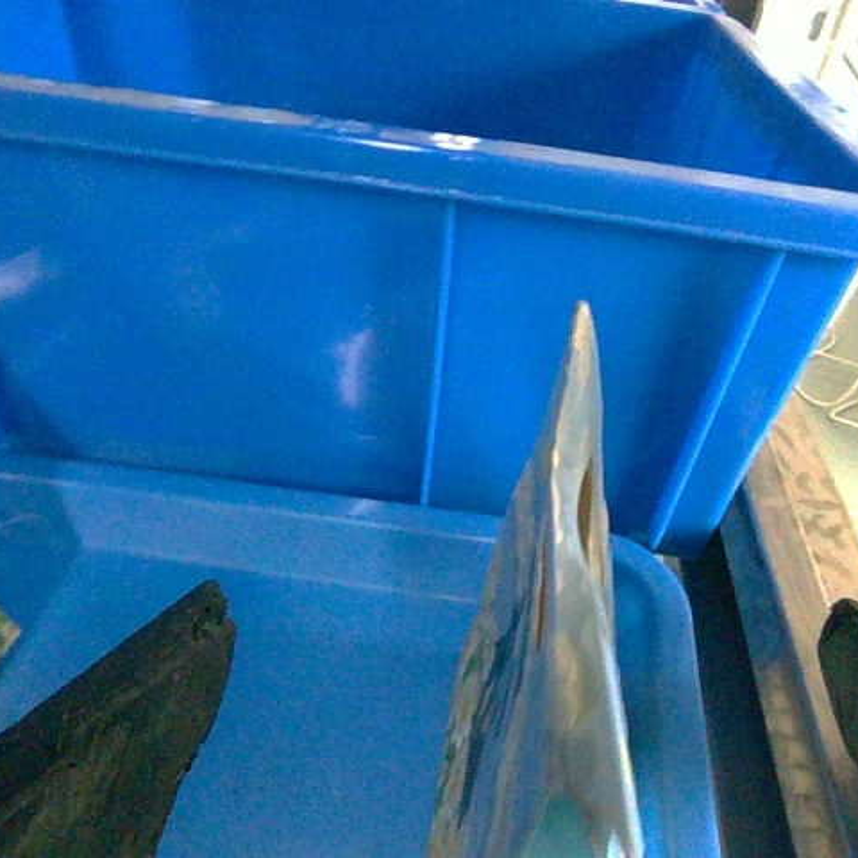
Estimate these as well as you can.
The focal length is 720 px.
Q1. Where's the deep blue bin at pixel <412, 270> relative to the claw, left or right? Answer in JSON.
A1. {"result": "left"}

Q2. gripper pushed 30 cm where it points... still short of the deep blue bin at pixel <412, 270>? Answer in JSON.
A2. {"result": false}

Q3. How far is the deep blue bin at pixel <412, 270> displaced vertically from the end effector's aim, in the end effector frame, in centimetres? Answer in JSON. Positive means up.
A3. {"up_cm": 0.6}

